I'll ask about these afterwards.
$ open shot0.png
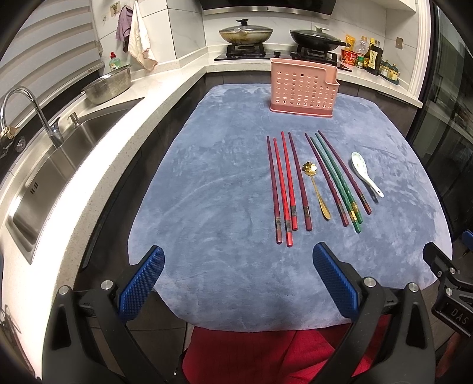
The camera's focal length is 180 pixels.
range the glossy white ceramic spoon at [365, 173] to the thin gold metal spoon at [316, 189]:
12.5 centimetres
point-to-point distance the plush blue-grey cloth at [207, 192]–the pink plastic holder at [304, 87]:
35.8 centimetres
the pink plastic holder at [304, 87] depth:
38.9 centimetres
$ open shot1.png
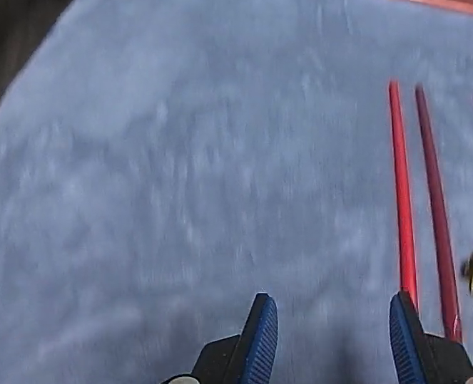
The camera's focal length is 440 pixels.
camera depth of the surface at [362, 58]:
26.3 centimetres
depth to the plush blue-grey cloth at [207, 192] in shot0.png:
31.0 centimetres
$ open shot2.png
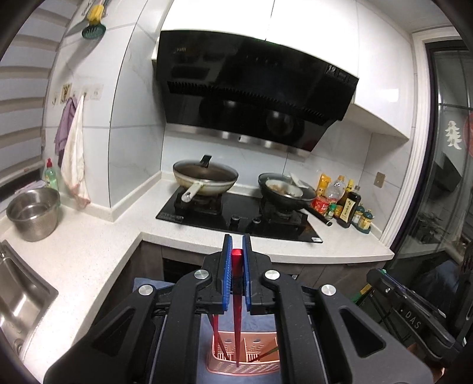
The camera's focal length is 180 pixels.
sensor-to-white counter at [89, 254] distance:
40.2 centimetres
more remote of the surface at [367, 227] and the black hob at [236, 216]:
the surface at [367, 227]
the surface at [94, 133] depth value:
47.5 centimetres
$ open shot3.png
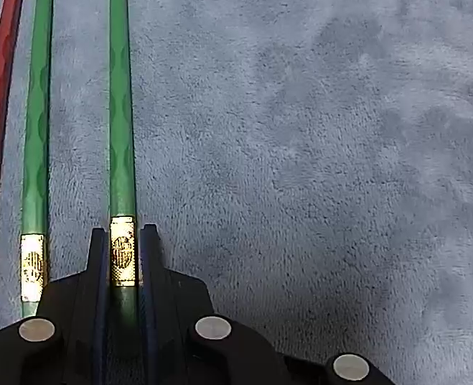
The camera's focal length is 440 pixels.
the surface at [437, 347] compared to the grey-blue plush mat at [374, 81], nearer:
the surface at [437, 347]
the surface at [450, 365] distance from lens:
11.8 centimetres
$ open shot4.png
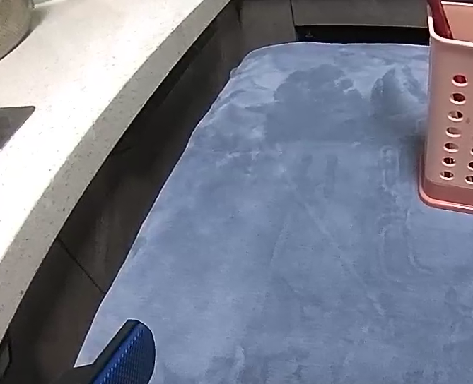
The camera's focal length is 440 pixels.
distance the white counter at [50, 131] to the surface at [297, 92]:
26.3 centimetres
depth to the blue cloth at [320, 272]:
30.5 centimetres
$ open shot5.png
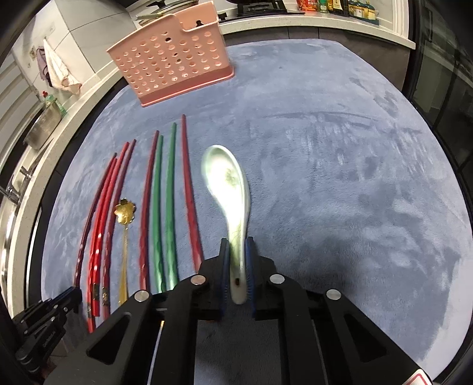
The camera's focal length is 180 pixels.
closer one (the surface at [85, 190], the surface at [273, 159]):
the surface at [273, 159]
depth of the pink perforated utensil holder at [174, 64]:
22.0 centimetres
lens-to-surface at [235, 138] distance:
18.3 centimetres
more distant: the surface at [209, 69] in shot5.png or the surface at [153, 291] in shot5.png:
the surface at [209, 69] in shot5.png
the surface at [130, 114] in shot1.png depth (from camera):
25.1 centimetres
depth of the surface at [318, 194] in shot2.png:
116.8 centimetres
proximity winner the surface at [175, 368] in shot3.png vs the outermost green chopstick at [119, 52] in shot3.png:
the surface at [175, 368] in shot3.png
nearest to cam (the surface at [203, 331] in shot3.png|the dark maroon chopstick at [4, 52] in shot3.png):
the surface at [203, 331] in shot3.png
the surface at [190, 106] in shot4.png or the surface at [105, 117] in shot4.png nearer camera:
the surface at [105, 117] in shot4.png
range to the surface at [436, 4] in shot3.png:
15.6 centimetres
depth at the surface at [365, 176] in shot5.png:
13.0 centimetres
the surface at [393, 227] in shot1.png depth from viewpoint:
20.0 centimetres
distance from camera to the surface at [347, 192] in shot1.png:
21.2 centimetres
